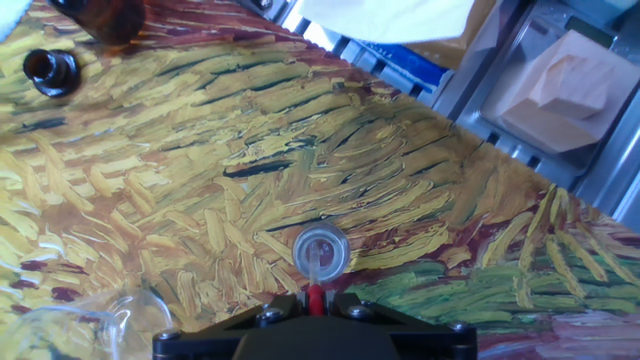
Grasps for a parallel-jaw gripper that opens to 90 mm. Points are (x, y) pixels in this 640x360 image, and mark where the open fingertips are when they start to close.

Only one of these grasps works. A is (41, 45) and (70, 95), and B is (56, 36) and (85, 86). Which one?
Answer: A

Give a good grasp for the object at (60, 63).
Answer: [[37, 101], [66, 45]]

